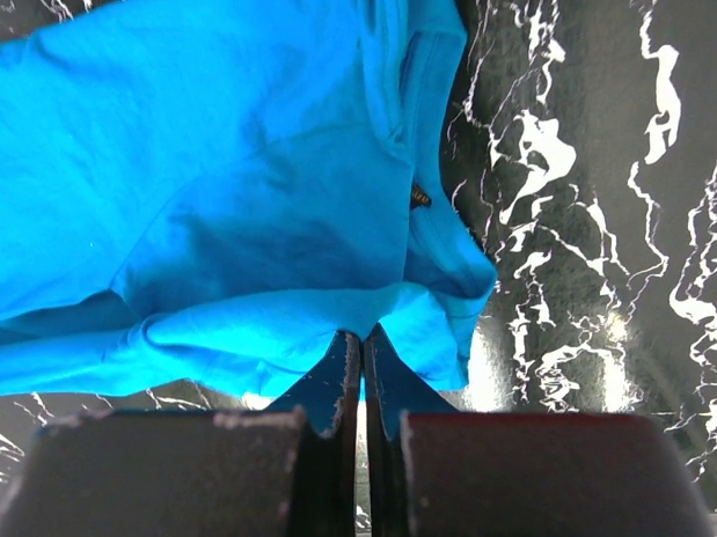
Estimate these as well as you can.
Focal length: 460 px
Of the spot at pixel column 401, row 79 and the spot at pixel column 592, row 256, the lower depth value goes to the spot at pixel column 401, row 79.
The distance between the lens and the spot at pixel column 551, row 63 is 19.7 cm.
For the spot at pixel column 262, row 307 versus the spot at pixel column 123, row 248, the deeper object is the spot at pixel column 123, row 248.
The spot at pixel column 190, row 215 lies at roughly 24.8 cm from the camera.
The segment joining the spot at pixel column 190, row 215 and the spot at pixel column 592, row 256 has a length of 22.3 cm.
